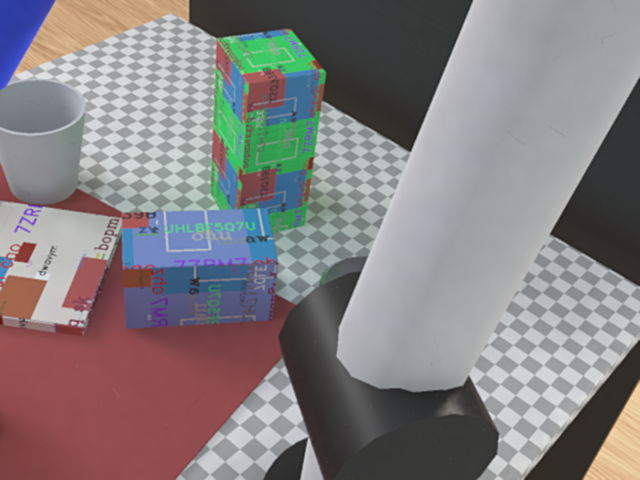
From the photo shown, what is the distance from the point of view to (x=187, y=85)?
103.1 cm

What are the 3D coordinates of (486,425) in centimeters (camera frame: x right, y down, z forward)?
(9.0, 10.0, 47.6)

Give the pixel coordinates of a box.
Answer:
(198, 267)

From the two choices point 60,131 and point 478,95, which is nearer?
point 478,95

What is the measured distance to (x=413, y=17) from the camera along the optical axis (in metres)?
0.947

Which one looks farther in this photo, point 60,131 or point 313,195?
point 313,195

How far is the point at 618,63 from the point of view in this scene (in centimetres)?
34.5

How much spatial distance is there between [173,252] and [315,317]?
0.770 feet

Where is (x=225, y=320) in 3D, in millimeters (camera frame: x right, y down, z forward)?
(-81, 69, 761)

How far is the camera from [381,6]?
0.969 metres

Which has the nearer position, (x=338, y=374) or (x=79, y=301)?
(x=338, y=374)

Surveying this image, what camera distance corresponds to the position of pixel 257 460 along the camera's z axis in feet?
2.198

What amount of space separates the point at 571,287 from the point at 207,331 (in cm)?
35.4

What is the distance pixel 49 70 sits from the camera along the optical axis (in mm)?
1021

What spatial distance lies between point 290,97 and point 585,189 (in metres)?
0.339

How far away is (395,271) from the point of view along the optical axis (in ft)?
1.422

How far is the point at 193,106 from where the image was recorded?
100.1 cm

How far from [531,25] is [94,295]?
0.514 metres
